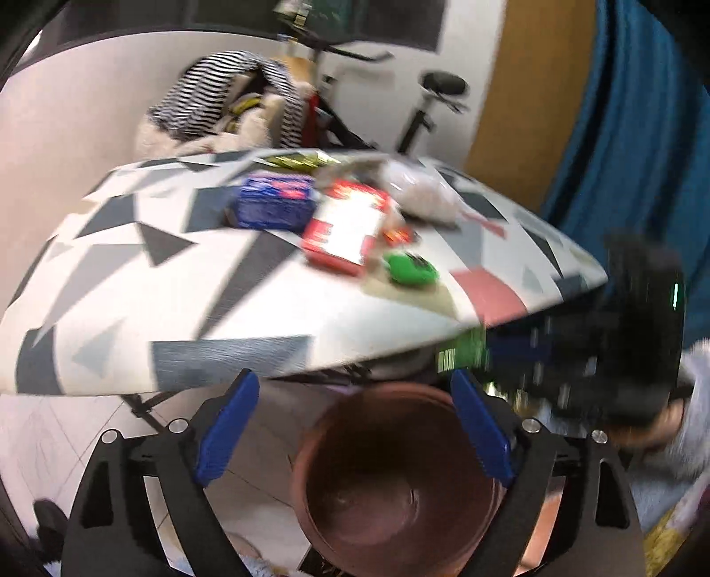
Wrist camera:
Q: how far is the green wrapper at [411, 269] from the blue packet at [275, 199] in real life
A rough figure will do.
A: approximately 152 mm
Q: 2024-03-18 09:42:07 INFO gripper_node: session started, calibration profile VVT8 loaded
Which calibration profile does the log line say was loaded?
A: VVT8
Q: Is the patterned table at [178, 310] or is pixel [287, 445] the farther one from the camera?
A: pixel [287, 445]
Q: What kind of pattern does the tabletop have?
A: Triangles and other angular shapes
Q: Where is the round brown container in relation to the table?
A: The round brown container is on the floor next to the table, below its near edge.
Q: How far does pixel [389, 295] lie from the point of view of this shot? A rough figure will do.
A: approximately 231 mm
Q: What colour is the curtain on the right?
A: The curtain is blue.
